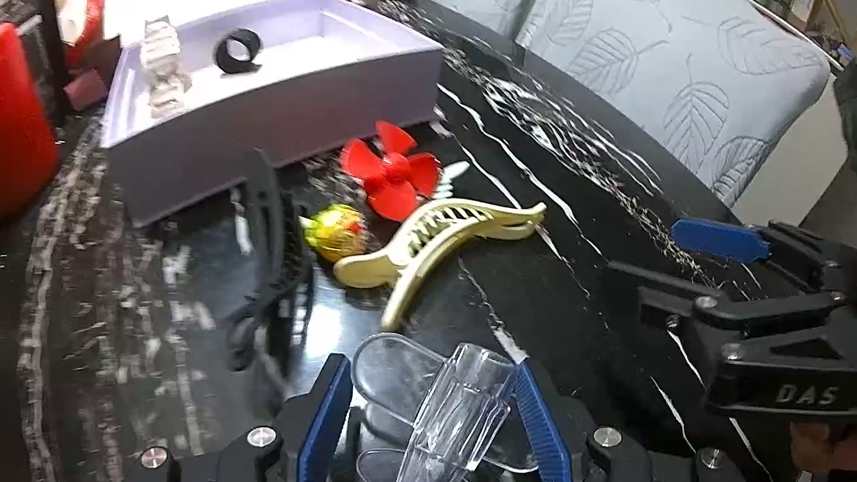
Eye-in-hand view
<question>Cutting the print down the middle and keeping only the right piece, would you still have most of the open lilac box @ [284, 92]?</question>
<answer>No</answer>
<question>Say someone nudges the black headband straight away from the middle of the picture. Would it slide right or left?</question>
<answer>Left</answer>
